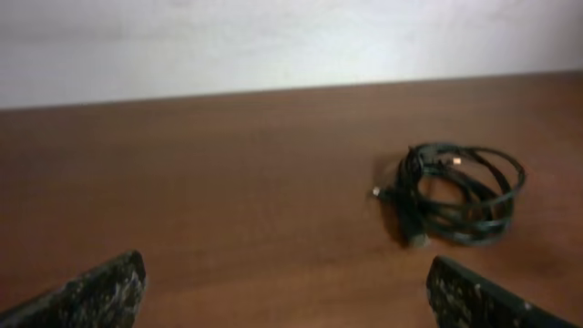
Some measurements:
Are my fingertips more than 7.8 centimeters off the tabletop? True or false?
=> True.
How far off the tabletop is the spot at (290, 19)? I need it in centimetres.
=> 13.9 centimeters.
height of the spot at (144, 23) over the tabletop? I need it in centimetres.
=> 14.0 centimeters.
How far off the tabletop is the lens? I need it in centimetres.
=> 27.5 centimeters.
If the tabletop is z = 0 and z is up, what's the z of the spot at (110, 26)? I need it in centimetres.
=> 13.9 centimeters.
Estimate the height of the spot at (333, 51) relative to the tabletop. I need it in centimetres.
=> 7.5 centimeters.
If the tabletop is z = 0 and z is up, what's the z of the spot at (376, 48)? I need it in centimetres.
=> 7.6 centimeters.
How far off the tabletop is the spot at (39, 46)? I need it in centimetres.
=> 11.0 centimeters.
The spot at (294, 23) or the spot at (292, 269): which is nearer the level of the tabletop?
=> The spot at (292, 269).
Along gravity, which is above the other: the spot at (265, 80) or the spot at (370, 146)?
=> The spot at (265, 80).
